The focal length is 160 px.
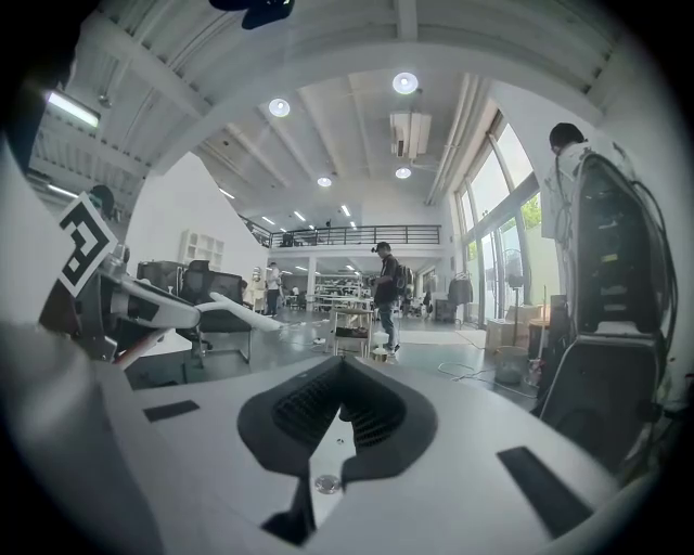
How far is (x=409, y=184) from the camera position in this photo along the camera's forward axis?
5.828 metres

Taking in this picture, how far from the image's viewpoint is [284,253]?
21.721 ft

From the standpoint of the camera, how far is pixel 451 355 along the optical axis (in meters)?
1.940

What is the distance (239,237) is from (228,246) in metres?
0.546

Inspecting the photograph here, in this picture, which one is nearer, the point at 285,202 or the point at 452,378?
the point at 452,378

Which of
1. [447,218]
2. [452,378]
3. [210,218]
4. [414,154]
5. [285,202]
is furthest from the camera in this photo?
[285,202]

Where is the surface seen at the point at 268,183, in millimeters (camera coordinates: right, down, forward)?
(-3361, -3905, 6087)

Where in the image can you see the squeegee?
(248,314)

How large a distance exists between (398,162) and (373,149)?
1.019 m

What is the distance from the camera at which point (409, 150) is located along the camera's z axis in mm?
3907

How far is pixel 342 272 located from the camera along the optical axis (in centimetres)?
690.6

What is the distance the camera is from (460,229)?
170.76 inches

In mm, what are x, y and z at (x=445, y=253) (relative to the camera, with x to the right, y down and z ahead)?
(3400, -746, 5129)

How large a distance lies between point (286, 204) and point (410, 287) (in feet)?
21.489

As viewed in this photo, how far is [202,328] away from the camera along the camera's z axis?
116.5 cm

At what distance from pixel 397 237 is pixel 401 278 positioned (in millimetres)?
4248

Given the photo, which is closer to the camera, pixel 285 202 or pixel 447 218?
pixel 447 218

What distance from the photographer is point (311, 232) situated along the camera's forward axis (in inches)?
269.00
